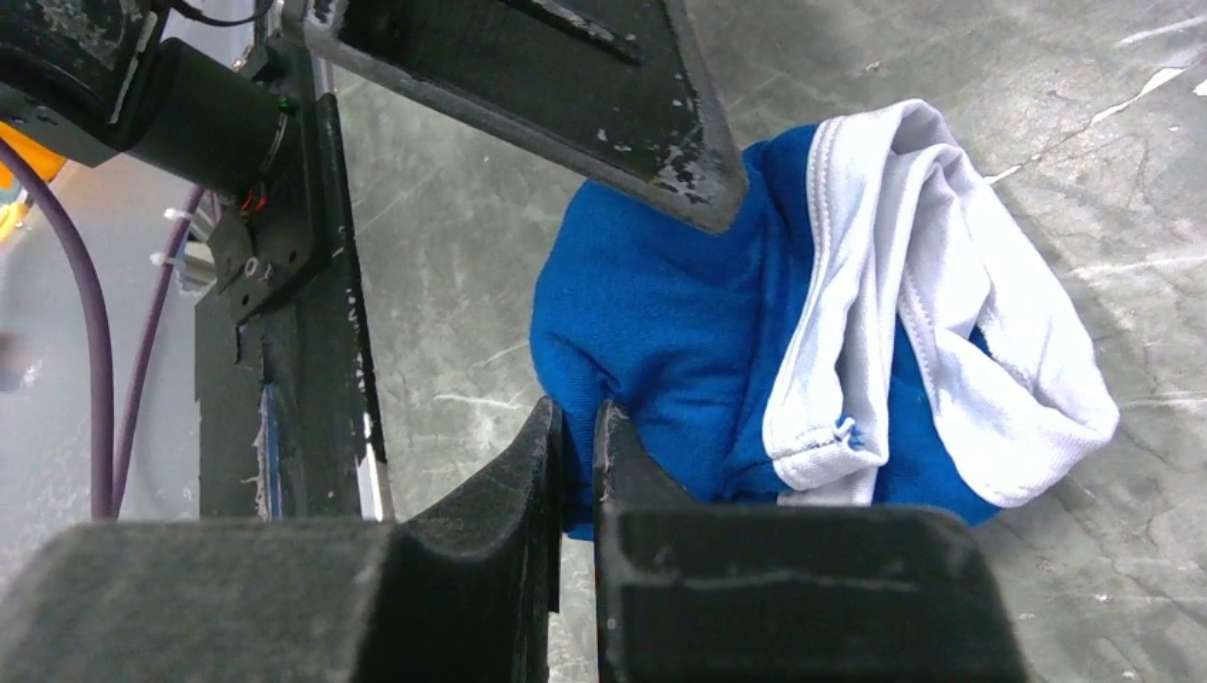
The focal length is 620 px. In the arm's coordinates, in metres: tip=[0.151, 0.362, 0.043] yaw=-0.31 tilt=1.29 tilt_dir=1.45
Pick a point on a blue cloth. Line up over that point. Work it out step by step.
Blue cloth: pixel (668, 305)
Spot straight below the gripper: (590, 416)
Offset right in the picture ~ 0.026 m
Offset up in the picture ~ 0.020 m
Picture right, in the arm's axes = (cos(yaw), sin(yaw)) = (cos(-0.31), sin(-0.31)) = (0.952, -0.305)
Picture up, in the arm's axes = (-sin(yaw), cos(yaw)) = (0.305, 0.952)
Move = offset right * picture right + offset up * picture up = 0.026 * (0.952, -0.305) + 0.020 * (0.305, 0.952) = (0.031, 0.011) m
Target = tip + move = (0.151, 0.362) + (0.031, 0.011) = (0.182, 0.373) m
Distance to move = sqrt(0.031**2 + 0.011**2) = 0.033 m
Already lined up (within 0.02 m)? 0.033 >= 0.02, so no
